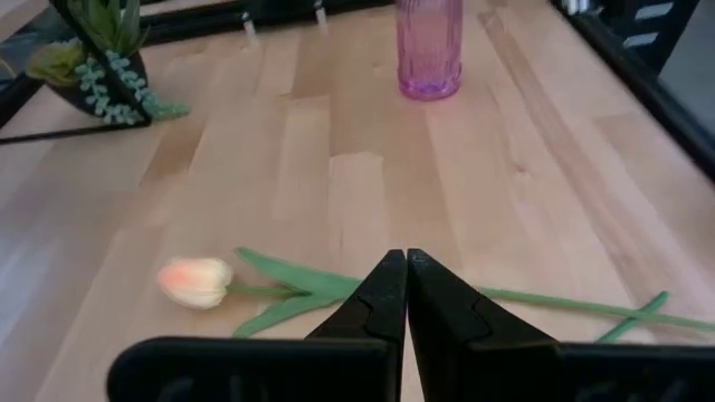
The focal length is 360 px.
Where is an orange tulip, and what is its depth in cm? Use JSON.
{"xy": [197, 283], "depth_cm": 23.8}
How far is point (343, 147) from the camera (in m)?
0.34
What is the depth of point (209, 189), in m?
0.33
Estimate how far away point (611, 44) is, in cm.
38.3
